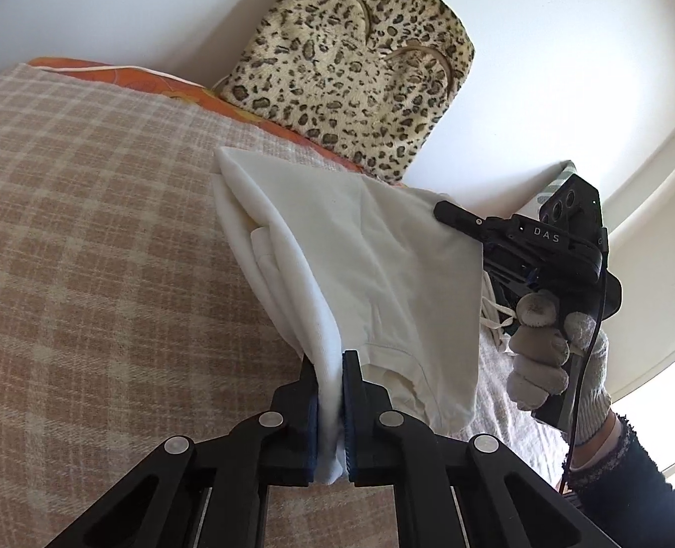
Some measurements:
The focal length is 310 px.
Query: At which pixel can you see a plaid blanket, and how far away, in inches?
Result: 87,248, 5.5 inches
Query: i need the depth for the white garment @ 337,248
Give it in inches. Tell me briefly.
Result: The depth is 6.8 inches.
